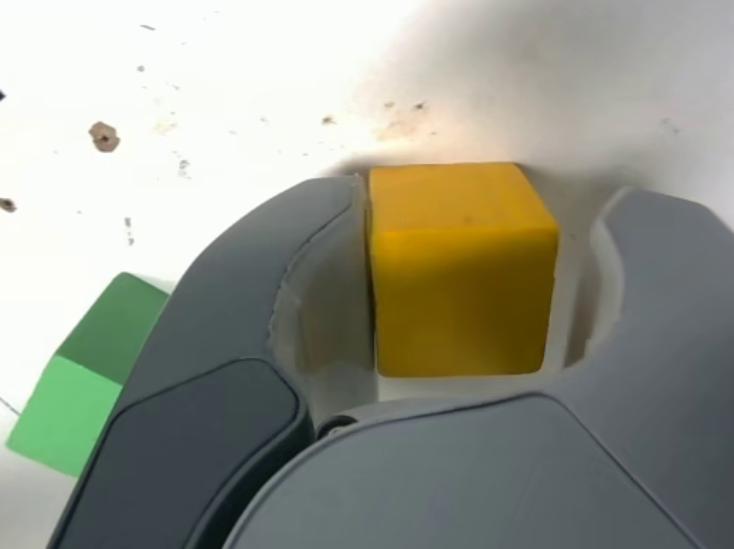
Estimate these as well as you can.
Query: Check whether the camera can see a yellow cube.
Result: yep
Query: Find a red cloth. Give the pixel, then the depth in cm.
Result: not in the image
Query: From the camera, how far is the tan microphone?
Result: not in frame
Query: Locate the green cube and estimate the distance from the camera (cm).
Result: (85, 374), 13.5cm
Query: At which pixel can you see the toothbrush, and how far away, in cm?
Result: toothbrush not found
